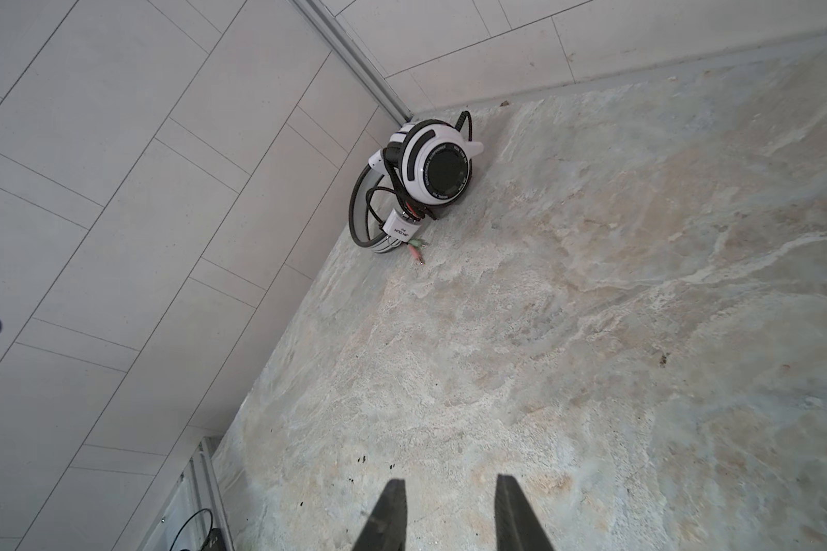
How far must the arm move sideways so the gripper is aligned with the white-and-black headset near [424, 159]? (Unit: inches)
That's 1.0 in to the left.

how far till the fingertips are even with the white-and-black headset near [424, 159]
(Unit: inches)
Close to 15.5 in.

